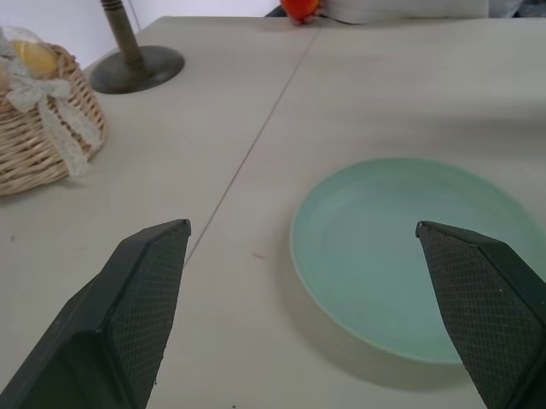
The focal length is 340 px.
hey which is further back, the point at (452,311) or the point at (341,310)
point at (341,310)
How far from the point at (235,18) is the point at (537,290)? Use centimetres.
78.9
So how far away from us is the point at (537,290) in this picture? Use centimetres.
6.3
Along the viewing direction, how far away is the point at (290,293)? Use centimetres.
25.6
